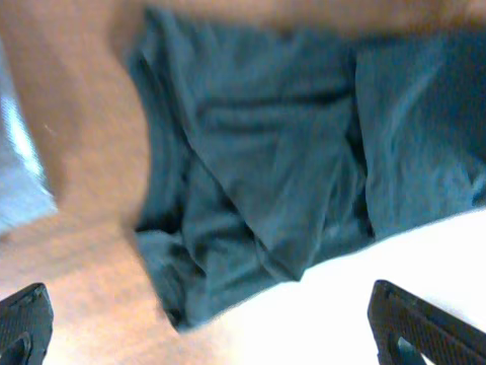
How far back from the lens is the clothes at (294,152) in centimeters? 32.1
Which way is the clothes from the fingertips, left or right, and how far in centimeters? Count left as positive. -8.0
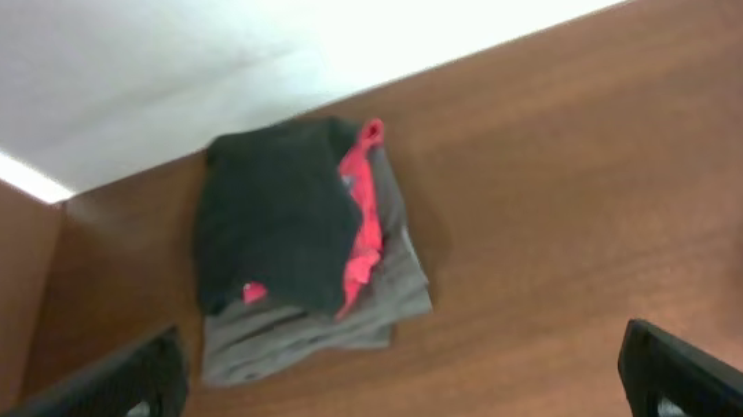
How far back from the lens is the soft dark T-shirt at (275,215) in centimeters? 47.5
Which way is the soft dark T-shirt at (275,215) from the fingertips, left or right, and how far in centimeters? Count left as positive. 13.9
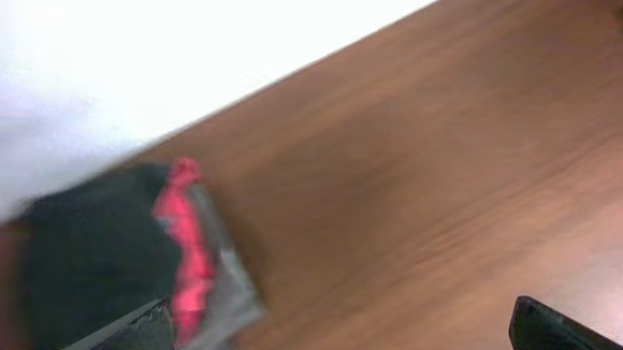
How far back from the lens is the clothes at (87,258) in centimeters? 39.7
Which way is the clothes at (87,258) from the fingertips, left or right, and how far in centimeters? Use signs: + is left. 29.5
